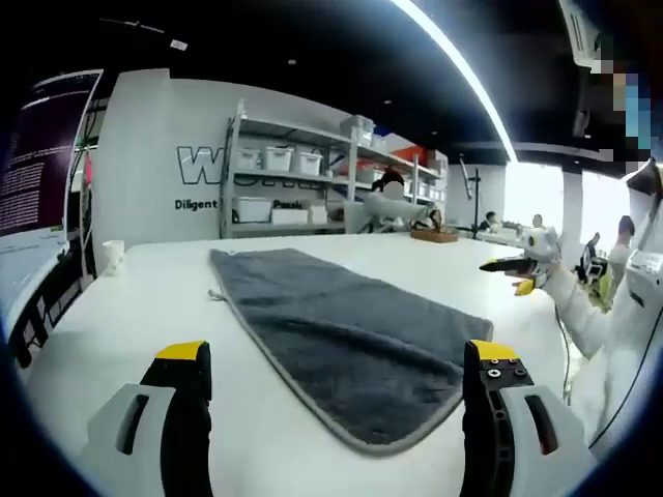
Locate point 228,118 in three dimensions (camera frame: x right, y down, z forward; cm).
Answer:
(-134.0, -162.2, 215.7)

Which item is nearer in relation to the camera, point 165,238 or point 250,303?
point 250,303

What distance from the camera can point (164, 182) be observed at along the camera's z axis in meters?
1.842

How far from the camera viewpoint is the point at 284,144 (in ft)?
8.797

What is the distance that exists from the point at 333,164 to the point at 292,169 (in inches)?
42.35

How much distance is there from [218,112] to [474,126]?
4.382 meters

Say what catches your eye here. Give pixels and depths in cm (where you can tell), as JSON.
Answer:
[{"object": "dark grey towel", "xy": [332, 331], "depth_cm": 27.1}, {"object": "white paper cup", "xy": [112, 256]}, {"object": "white table", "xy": [124, 311]}]

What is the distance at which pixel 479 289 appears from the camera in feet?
1.572

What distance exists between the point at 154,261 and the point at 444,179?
17.935ft

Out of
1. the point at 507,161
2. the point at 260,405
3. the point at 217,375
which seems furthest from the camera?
the point at 507,161

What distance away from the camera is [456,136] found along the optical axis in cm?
377.2

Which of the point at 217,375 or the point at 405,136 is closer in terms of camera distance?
the point at 217,375

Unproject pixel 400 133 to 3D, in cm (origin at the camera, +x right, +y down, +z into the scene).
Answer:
(135.5, -241.0, 400.3)

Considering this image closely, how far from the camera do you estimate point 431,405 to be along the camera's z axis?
14.7 centimetres

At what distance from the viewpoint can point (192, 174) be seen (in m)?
2.059

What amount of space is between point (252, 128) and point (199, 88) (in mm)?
1028

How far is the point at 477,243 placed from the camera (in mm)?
1452

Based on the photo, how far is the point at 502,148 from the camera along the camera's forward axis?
12.347 feet
